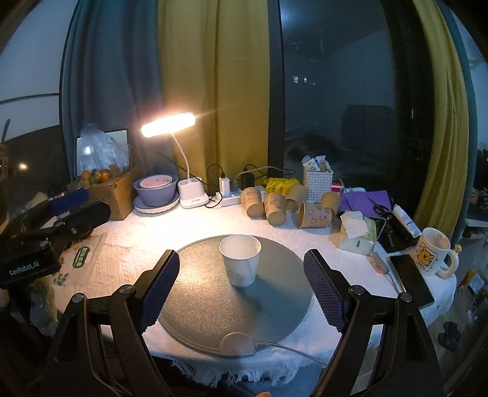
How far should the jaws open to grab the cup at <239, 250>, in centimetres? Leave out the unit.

6.0

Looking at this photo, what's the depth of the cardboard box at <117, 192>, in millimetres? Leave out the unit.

501

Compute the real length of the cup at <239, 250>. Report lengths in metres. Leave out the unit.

0.097

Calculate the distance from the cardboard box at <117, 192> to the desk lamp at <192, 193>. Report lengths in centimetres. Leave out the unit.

26.7

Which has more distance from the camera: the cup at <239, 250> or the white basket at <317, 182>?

white basket

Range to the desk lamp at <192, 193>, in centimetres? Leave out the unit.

66.1

